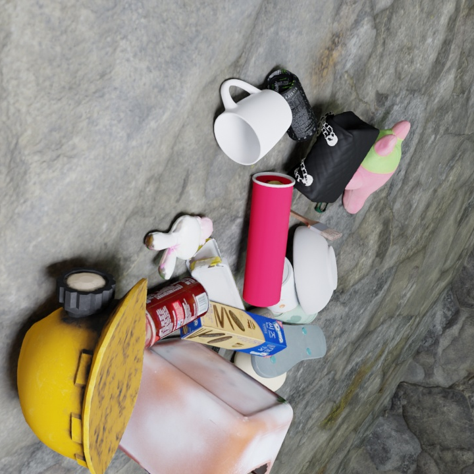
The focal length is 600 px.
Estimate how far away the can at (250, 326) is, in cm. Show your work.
Endpoints: (218, 325), (280, 339)
Physical span ≈ 12.4 cm
Apparent span = sqrt((280 - 218)^2 + (339 - 325)^2) = 64 px
Depth = focal length * physical span / apparent span = 600 * 12.4 / 64 = 116.2 cm
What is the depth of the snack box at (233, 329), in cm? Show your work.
Endpoints: (187, 324), (286, 347)
Physical span ≈ 17.6 cm
Apparent span = sqrt((286 - 187)^2 + (347 - 324)^2) = 102 px
Depth = focal length * physical span / apparent span = 600 * 17.6 / 102 = 103.5 cm
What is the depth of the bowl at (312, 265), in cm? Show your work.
Endpoints: (311, 226), (318, 312)
Physical span ≈ 17.0 cm
Apparent span = sqrt((318 - 311)^2 + (312 - 226)^2) = 86 px
Depth = focal length * physical span / apparent span = 600 * 17.0 / 86 = 118.6 cm
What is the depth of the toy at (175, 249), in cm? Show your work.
Endpoints: (150, 250), (210, 218)
Physical span ≈ 9.9 cm
Apparent span = sqrt((210 - 150)^2 + (250 - 218)^2) = 68 px
Depth = focal length * physical span / apparent span = 600 * 9.9 / 68 = 87.4 cm
